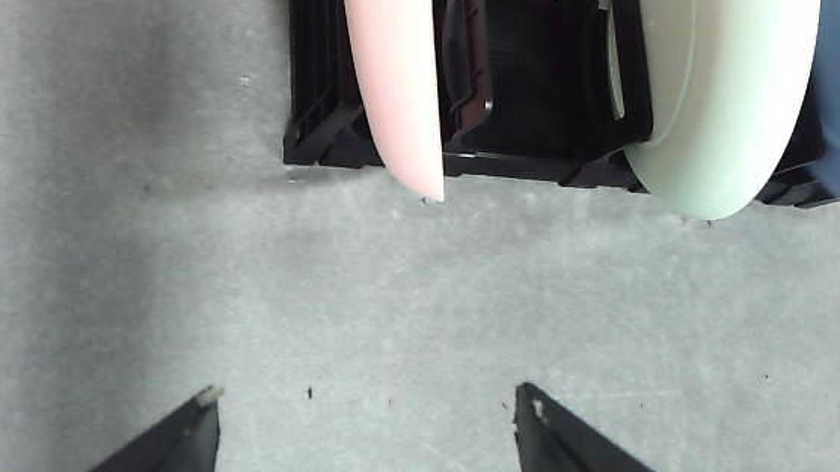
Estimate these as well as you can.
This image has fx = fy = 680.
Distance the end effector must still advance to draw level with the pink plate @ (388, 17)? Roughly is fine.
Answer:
5 in
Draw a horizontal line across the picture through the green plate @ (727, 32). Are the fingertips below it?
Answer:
yes
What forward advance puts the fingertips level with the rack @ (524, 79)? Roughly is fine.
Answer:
12 in
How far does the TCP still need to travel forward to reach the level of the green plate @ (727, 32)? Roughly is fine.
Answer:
7 in
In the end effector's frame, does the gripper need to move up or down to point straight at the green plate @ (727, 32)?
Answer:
up
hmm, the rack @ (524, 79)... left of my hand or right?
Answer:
right
